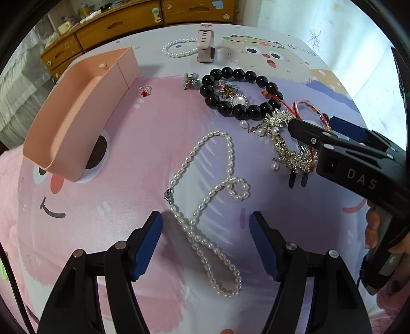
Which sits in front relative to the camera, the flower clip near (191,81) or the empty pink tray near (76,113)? The empty pink tray
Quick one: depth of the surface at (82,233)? 11.7cm
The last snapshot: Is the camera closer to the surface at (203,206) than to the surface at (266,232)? No
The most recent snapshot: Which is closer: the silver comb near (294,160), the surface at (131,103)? The silver comb near (294,160)
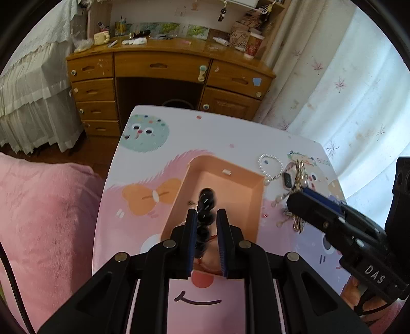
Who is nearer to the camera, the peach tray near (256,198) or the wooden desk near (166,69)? The peach tray
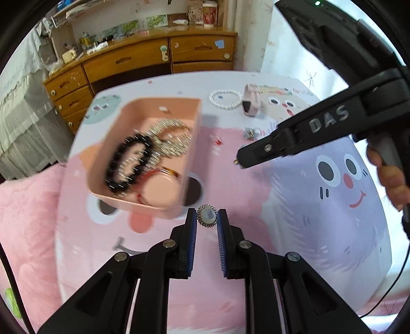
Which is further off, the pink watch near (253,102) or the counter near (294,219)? The pink watch
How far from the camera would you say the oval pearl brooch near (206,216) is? 12.7cm
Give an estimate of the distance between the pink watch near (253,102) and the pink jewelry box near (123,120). 21.7cm
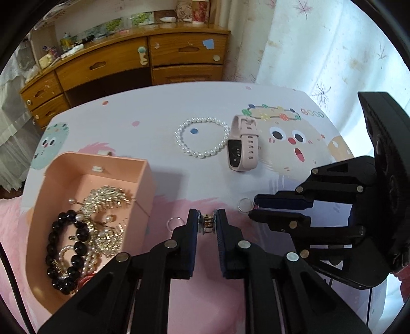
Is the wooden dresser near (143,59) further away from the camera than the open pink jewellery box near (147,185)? Yes
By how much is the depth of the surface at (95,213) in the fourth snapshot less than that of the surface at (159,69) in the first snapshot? 4.5cm
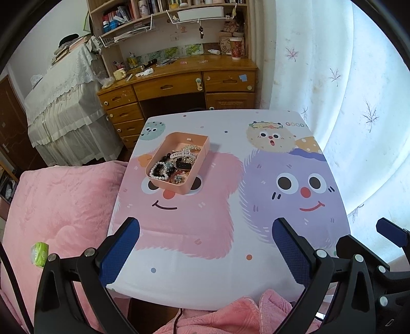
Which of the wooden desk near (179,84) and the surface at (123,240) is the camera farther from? The wooden desk near (179,84)
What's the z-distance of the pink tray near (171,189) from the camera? 40.3cm
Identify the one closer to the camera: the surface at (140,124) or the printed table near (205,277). The printed table near (205,277)
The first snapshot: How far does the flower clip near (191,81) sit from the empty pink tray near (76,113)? 12.7cm
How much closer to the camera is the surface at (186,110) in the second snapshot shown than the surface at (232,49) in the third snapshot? 24.1cm
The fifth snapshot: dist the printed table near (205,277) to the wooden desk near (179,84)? 102.4cm
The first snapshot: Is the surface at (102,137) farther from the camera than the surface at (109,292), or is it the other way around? The surface at (102,137)
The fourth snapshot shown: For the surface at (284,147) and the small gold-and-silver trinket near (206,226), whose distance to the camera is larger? The surface at (284,147)
